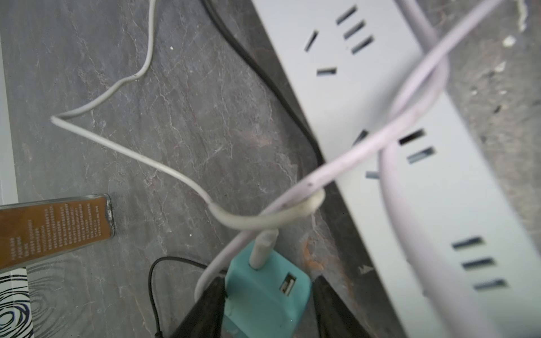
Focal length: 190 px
Centering the claw on the teal charger means moving it 0.001 m left and 0.006 m down.
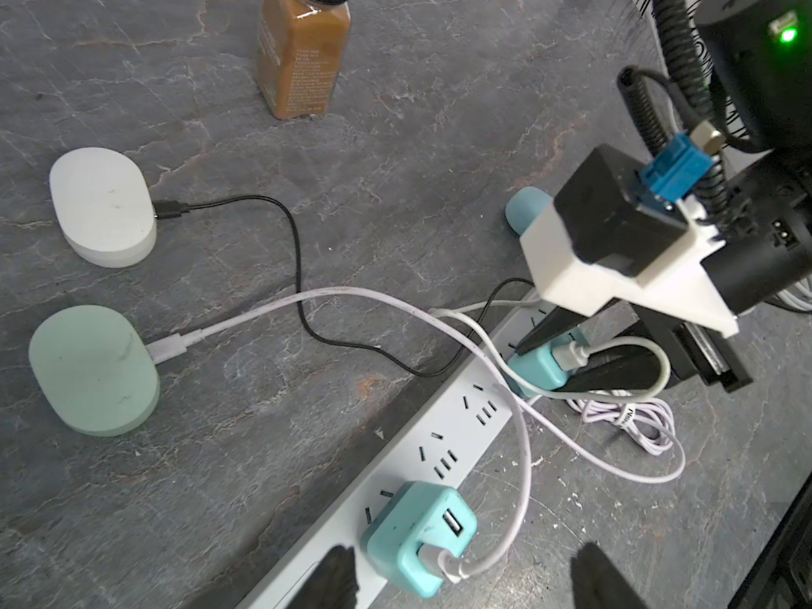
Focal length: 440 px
Centering the claw on the brown bottle means moving it 0.091 m left and 0.113 m up.
